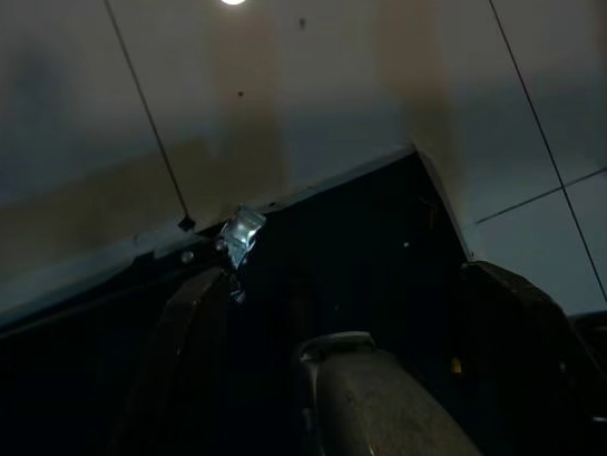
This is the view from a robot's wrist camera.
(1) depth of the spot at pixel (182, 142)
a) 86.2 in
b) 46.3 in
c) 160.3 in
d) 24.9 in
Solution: d)
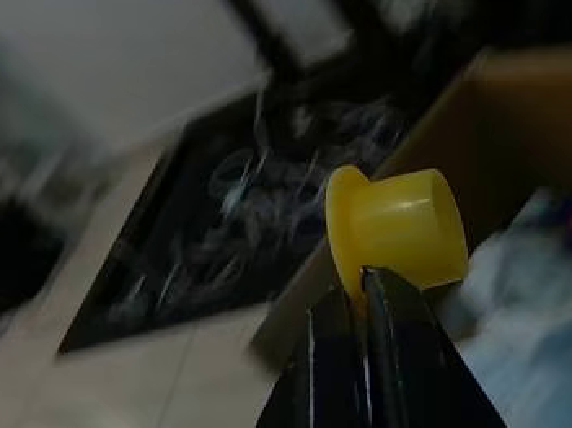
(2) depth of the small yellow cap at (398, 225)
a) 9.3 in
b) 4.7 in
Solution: b)
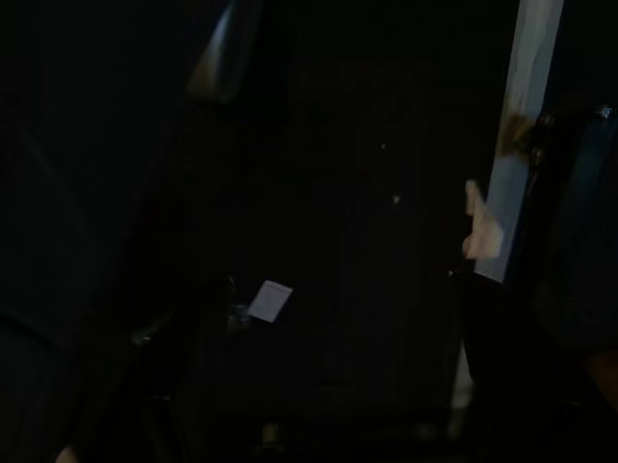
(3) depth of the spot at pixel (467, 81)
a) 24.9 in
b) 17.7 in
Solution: b)
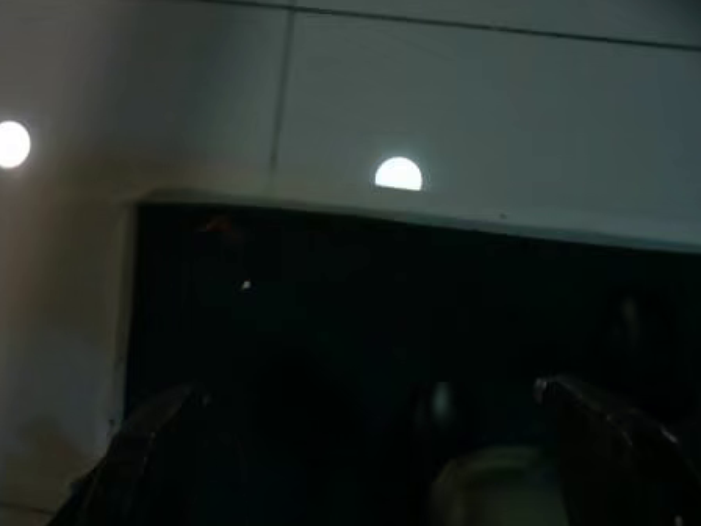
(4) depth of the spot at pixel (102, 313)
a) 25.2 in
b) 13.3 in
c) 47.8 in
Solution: a)
